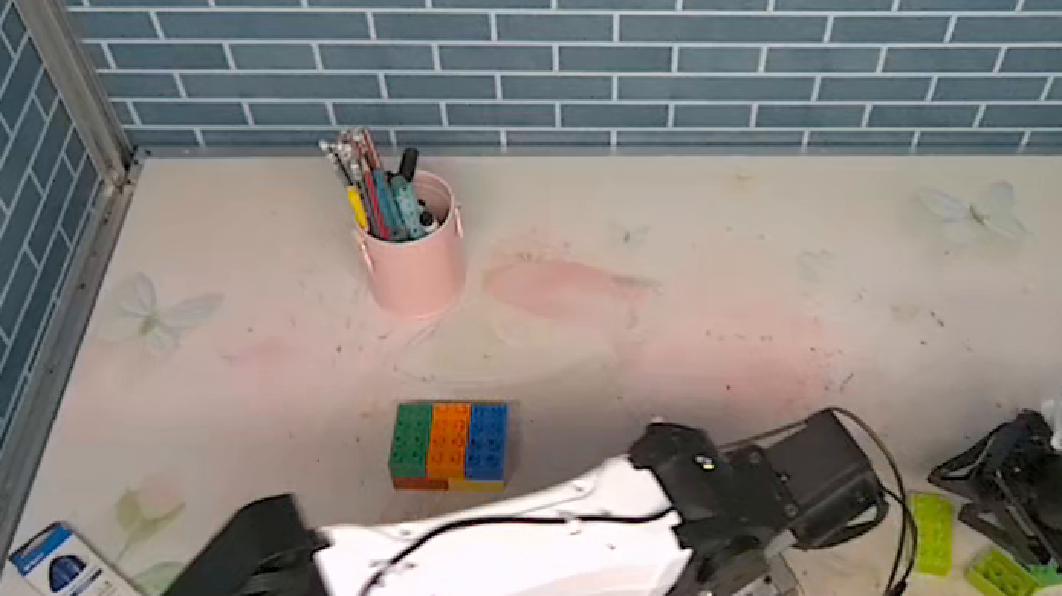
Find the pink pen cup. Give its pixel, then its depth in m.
(410, 233), 1.041 m
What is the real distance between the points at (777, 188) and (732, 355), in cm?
22.7
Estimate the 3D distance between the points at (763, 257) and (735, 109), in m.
0.185
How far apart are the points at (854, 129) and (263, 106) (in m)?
0.652
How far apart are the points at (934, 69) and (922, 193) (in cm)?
13.2
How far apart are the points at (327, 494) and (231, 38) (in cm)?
48.3
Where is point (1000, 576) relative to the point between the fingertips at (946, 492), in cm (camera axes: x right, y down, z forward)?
5.3, 7.5, 3.1
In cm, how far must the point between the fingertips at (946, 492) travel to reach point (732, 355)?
26.0
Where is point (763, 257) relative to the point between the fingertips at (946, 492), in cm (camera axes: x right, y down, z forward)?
-10.6, -18.3, 27.5
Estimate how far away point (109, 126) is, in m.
1.219
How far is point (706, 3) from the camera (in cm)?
111.7
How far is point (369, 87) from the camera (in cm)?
120.5
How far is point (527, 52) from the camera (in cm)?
116.7
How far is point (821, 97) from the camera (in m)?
1.216
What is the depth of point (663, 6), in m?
1.125
